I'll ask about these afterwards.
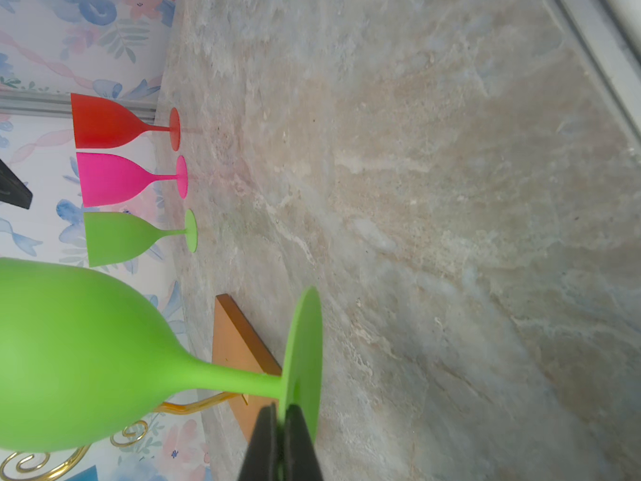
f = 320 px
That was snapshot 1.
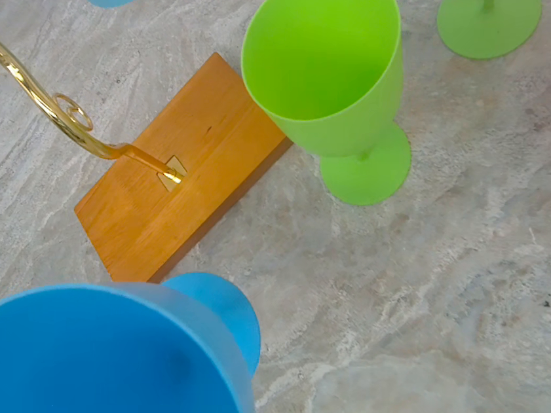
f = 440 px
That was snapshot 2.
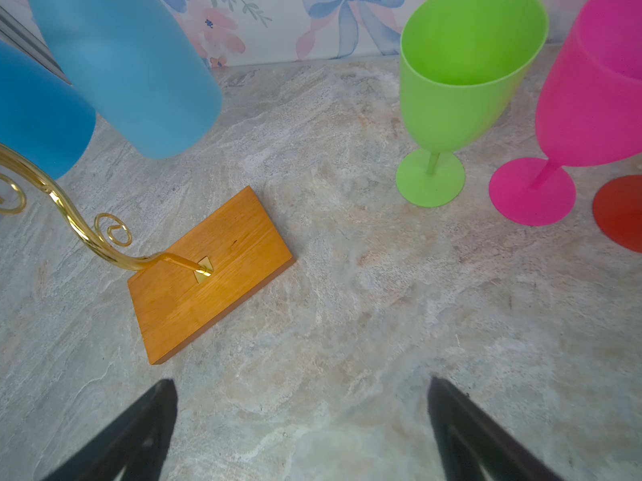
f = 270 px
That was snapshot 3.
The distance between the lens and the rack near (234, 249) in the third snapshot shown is 335 millimeters.
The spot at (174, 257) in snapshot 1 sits 687 millimeters from the camera.
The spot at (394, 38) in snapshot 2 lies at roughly 224 millimeters from the camera.
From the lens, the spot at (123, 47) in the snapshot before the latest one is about 506 millimeters away.
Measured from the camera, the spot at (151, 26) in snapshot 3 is 153 millimeters away.
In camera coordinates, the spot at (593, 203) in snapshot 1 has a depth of 135 millimeters.
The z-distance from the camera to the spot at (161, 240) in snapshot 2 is 402 millimeters.
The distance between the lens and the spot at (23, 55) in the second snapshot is 566 millimeters.
